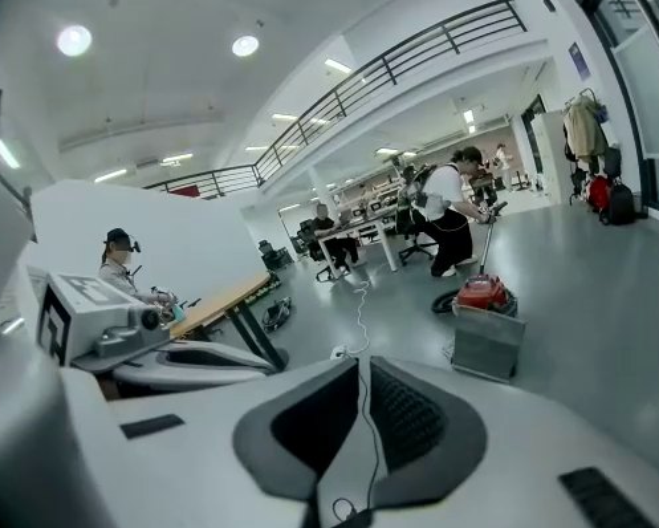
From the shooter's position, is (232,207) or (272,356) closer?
(272,356)

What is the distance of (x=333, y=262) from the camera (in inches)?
134.52

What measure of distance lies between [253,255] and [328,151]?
295.9 centimetres

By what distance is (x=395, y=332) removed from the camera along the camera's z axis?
4.778 ft

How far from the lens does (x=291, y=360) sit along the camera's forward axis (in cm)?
171.8

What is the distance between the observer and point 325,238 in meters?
3.066

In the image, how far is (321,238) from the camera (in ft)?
10.392

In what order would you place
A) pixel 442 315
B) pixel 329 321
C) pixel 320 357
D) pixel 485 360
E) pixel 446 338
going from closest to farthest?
pixel 485 360 → pixel 446 338 → pixel 442 315 → pixel 320 357 → pixel 329 321

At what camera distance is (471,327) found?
26.99 inches

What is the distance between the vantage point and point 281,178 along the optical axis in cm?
578.8

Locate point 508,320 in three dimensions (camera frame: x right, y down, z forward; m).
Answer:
(0.659, 0.218, 0.555)

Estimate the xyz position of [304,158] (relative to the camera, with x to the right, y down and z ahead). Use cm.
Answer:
(-70.8, -270.6, 486.1)

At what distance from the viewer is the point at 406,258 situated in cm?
268.7

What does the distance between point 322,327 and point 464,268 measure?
63.89 inches

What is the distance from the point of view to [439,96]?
2566 mm

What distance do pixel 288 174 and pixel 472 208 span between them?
5237mm

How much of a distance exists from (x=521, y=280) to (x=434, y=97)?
3.425 meters

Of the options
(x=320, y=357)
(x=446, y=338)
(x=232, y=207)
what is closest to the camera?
(x=446, y=338)

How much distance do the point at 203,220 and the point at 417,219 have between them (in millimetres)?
3962

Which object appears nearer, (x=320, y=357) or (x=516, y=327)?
(x=516, y=327)

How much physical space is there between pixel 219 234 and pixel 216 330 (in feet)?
6.336

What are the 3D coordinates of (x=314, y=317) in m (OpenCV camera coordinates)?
(-0.180, 0.634, 2.348)

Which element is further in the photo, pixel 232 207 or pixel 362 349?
pixel 232 207
